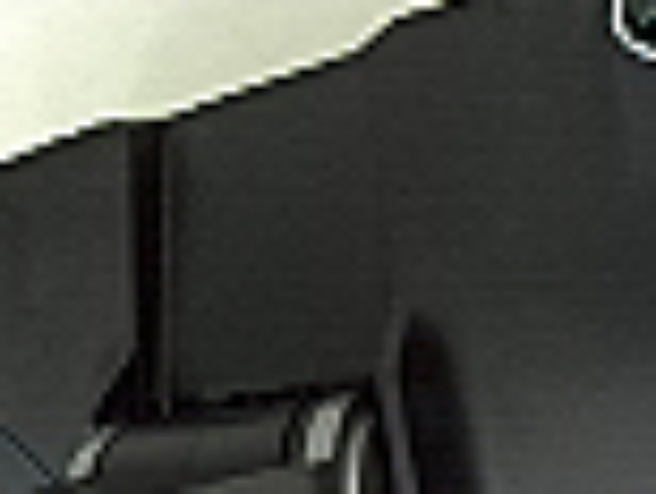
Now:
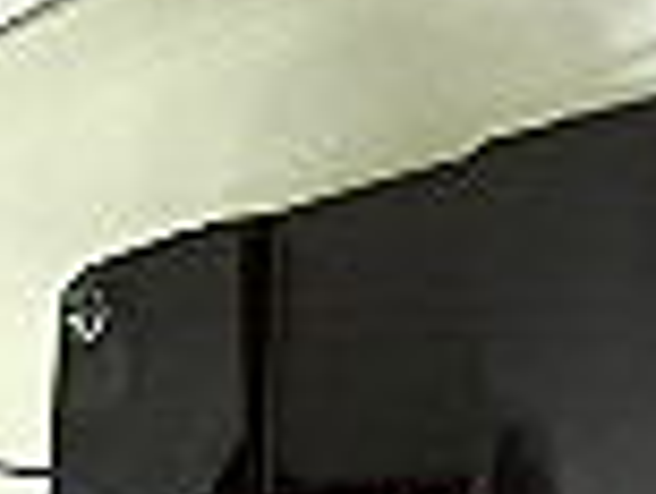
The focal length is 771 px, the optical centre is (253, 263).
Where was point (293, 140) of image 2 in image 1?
[188, 56]
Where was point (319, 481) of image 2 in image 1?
[216, 394]
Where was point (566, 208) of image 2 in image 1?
[472, 84]
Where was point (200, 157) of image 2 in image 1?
[89, 78]
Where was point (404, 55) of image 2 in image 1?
out of view
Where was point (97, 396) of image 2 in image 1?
out of view
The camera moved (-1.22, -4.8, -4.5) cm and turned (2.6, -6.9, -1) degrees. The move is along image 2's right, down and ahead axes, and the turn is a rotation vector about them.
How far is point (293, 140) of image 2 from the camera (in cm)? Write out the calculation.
Same point in image 1: (188, 56)
Lens distortion: small
Corrected for the turn = (188, 56) rotated by (-2.6, 6.9, 1) degrees = (284, 93)
Shift in y = 93 - 140 = -47 px
Pixels from centre = 93 - 263 = -170 px
Depth = (focal length * move down - pixels from centre * move ahead) / shift = (771 * (-4.8) - (-170) * (-4.5)) / (-47) = (-3700.8 - 765) / (-47) = -4465.8 / (-47) = 95.0 cm
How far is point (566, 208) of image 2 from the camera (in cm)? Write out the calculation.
Same point in image 1: (472, 84)
Lens distortion: small
Corrected for the turn = (472, 84) rotated by (-2.6, 6.9, 1) degrees = (577, 118)
Shift in y = 118 - 208 = -90 px
Pixels from centre = 118 - 263 = -145 px
Depth = (focal length * move down - pixels from centre * move ahead) / shift = (771 * (-4.8) - (-145) * (-4.5)) / (-90) = (-3700.8 - 652.5) / (-90) = -4353.3 / (-90) = 48.4 cm
